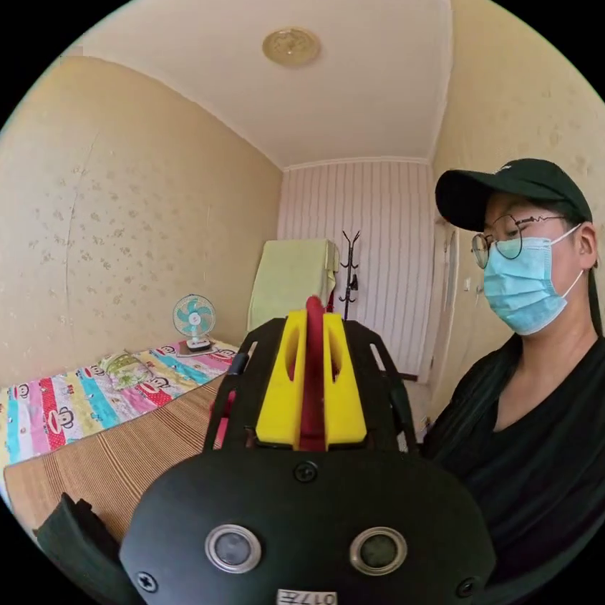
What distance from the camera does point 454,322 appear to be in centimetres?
140.4

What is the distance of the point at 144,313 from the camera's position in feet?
4.791

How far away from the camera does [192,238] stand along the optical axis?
1.829 metres

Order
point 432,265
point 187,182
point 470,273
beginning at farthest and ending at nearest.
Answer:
point 432,265 → point 187,182 → point 470,273

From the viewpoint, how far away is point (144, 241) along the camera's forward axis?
54.75 inches

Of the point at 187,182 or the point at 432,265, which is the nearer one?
the point at 187,182

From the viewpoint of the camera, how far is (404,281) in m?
2.397

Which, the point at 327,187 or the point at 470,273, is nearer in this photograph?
the point at 470,273

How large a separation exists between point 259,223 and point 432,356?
2988 millimetres

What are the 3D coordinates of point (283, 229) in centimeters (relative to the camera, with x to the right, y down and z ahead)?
(-28.8, -111.2, 298.5)

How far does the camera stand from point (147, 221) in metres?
1.377

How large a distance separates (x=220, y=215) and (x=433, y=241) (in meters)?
2.590

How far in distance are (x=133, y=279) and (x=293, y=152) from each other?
2.565 metres

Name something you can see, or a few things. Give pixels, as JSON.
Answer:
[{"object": "person", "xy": [541, 407]}]

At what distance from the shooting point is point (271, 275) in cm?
263.8

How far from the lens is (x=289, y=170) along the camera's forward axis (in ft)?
9.374

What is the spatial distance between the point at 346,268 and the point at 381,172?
1450 millimetres

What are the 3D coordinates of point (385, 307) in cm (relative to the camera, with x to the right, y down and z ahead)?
(109.3, 5.9, 252.8)
